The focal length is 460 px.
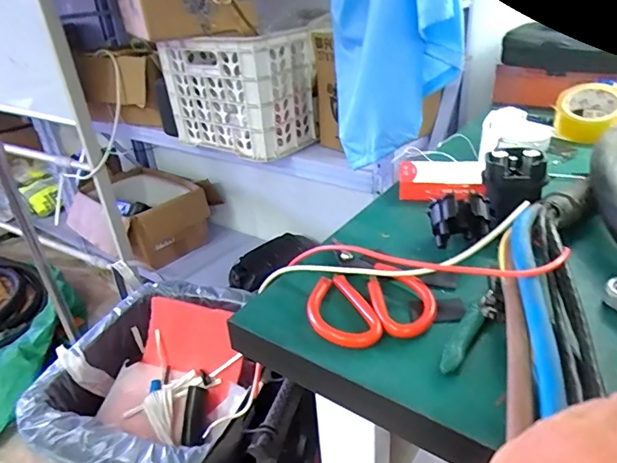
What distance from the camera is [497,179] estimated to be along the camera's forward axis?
21.28 inches

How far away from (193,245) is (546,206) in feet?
5.826

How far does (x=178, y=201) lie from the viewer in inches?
75.35

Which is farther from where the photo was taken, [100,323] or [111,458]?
[100,323]

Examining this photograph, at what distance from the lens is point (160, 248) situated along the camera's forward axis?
193.2 cm

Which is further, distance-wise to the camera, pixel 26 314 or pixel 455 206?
pixel 26 314

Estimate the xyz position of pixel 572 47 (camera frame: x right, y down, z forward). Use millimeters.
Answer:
(506, -352, 878)

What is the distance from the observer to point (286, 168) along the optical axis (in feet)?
3.767

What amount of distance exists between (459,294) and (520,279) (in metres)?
0.074

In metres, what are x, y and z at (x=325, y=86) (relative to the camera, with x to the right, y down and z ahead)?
(0.039, -0.346, 1.095)

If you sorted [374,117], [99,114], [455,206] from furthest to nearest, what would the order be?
[99,114] > [374,117] > [455,206]

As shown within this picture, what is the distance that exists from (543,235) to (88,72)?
1.333m

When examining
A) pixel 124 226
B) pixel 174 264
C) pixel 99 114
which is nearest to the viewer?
pixel 99 114

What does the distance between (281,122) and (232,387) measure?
59.7cm

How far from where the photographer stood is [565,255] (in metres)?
0.393

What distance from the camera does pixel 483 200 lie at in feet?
1.623

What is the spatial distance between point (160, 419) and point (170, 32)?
2.836 feet

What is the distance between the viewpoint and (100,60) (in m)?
1.373

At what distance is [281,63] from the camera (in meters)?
1.029

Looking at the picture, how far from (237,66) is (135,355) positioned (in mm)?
671

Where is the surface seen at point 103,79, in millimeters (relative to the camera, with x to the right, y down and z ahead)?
(-635, -470, 1418)

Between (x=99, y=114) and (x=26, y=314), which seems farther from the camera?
(x=26, y=314)

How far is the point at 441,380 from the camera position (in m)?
0.356
